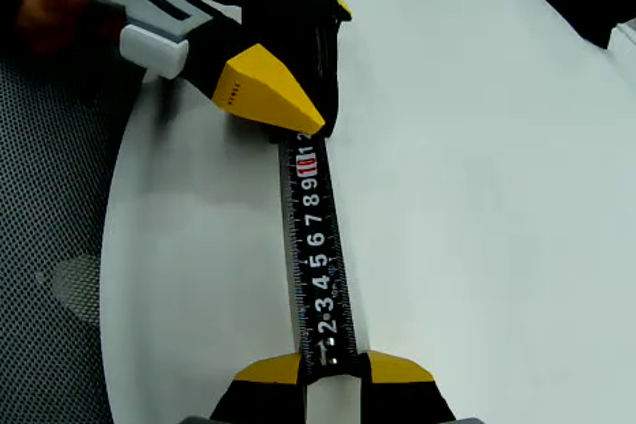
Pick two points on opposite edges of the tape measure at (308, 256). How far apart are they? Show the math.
Physical span ~ 2.4 cm
Edge pixels: (286, 260), (342, 252)
Span in pixels = sqrt((342 - 286)**2 + (260 - 252)**2) = 57 px
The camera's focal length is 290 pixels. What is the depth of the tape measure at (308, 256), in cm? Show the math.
Depth = focal length * physical span / span in pixels = 290 * 2.4 / 57 = 12.2 cm
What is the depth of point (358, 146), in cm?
15.9
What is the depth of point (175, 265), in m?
0.136
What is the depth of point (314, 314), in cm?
11.2
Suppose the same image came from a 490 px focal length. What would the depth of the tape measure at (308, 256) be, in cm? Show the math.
Depth = focal length * physical span / span in pixels = 490 * 2.4 / 57 = 20.6 cm
